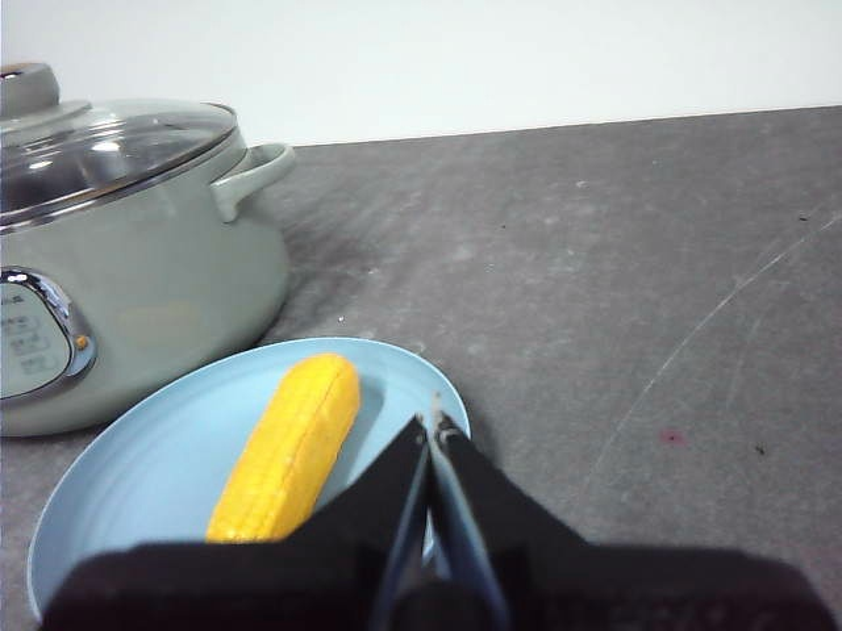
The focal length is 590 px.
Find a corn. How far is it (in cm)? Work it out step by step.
Position in the image: (291, 446)
Endpoints: (250, 437), (329, 474)
Span in pixels = sqrt((329 - 250)^2 + (474 - 437)^2) = 87 px
Actual span ≈ 4.0 cm
Distance from the camera = focal length * actual span / span in pixels = 590 * 4.0 / 87 = 27.1 cm
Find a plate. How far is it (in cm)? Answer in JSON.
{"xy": [120, 493], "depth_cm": 30.1}
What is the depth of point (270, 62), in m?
0.803
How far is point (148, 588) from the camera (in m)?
0.052
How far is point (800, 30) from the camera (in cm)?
61.8
